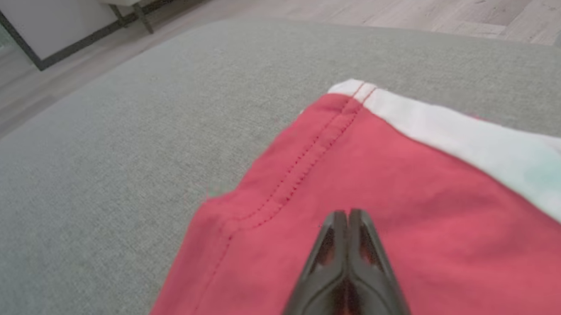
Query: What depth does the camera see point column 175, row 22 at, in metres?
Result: 1.873 m
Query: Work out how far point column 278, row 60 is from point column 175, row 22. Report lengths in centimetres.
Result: 174.5 cm
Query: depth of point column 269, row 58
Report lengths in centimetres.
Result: 31.2 cm
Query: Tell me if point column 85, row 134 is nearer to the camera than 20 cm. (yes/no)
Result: No
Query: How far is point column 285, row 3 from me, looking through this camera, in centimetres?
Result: 161.0 cm
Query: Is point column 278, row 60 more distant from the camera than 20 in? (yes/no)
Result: No
